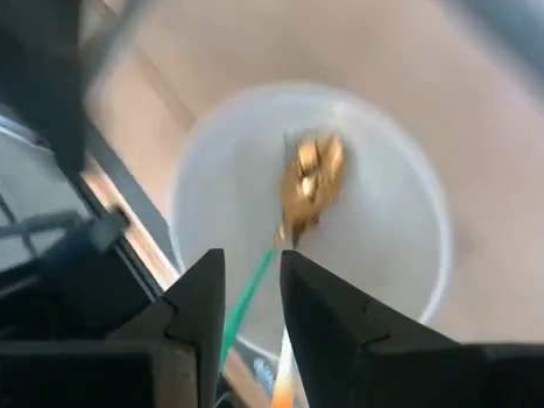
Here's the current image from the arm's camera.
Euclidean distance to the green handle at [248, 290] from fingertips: 7.9 in
